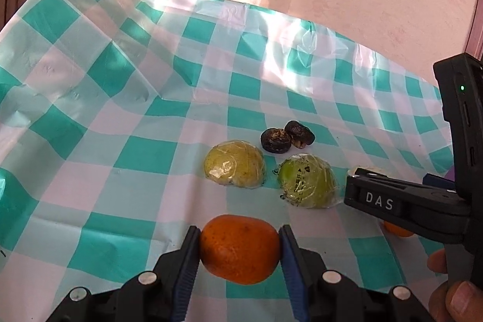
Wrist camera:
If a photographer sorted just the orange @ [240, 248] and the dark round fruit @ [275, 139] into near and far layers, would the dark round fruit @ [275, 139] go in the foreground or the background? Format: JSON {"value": "the background"}
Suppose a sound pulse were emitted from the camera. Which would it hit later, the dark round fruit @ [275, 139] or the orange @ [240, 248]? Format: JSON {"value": "the dark round fruit"}
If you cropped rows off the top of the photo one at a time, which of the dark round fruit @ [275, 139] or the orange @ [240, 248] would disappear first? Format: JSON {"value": "the dark round fruit"}
